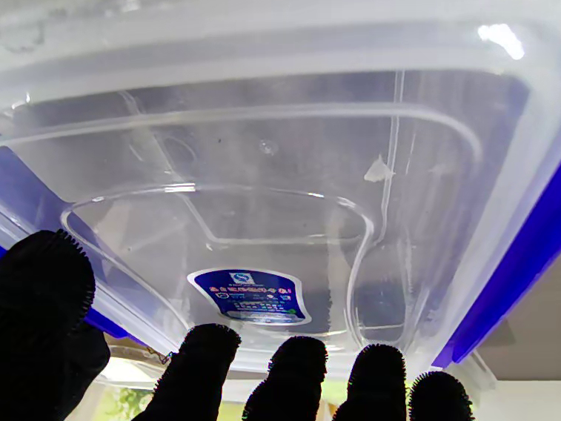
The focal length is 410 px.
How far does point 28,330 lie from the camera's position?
0.07 metres

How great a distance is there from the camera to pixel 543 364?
0.41 metres

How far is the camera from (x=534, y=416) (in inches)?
16.84

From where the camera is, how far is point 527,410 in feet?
1.42

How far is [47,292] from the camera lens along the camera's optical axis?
0.07 meters

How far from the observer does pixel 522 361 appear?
0.40 meters

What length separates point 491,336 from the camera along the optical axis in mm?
353

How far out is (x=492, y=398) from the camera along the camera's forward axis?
45.3 cm

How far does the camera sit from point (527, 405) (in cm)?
43.7

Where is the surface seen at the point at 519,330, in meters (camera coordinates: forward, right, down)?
(0.338, 0.189, 0.096)
